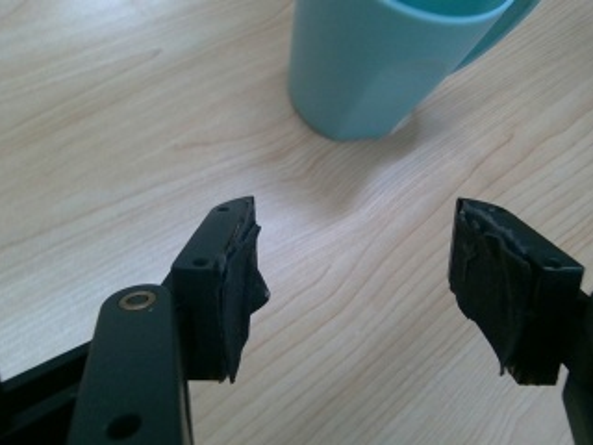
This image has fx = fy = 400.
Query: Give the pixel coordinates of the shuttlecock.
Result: I can't find the shuttlecock in this picture.
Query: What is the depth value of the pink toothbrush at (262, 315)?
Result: I can't see the pink toothbrush here.
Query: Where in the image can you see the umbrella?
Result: The camera can't see the umbrella from here.
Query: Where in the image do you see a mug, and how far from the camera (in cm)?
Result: (377, 63), 16.7 centimetres
